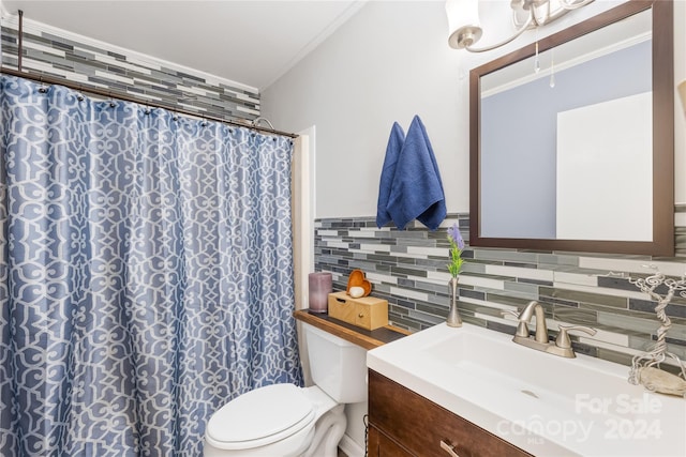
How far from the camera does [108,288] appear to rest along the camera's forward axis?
1.41 metres

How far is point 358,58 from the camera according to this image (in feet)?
5.43

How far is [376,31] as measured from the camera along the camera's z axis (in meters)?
1.55

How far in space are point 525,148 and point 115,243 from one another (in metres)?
1.81

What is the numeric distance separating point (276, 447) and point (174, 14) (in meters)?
2.27

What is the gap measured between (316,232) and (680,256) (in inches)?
62.7

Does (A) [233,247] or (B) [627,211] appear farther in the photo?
(A) [233,247]

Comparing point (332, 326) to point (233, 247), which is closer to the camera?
point (332, 326)

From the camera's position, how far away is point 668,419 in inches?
24.3

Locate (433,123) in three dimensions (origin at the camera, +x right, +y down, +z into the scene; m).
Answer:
(0.39, -0.45, 1.29)

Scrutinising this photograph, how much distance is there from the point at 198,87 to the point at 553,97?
239 centimetres

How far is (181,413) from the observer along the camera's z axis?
1.53m

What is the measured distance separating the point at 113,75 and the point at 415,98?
2.05 meters

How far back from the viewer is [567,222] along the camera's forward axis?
932mm

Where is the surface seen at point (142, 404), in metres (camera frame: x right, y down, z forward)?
(-0.96, 0.84, 1.43)

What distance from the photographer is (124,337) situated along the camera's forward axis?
57.0 inches

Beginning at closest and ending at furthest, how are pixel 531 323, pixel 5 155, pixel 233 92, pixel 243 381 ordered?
pixel 531 323 < pixel 5 155 < pixel 243 381 < pixel 233 92

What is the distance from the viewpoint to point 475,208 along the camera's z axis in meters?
1.14

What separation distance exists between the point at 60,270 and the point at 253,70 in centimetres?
182

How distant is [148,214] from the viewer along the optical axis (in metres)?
1.49

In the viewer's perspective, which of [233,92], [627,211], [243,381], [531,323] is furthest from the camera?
[233,92]

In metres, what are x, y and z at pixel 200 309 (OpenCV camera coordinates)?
(-0.77, 0.44, 1.62)

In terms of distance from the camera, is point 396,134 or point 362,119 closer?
point 396,134
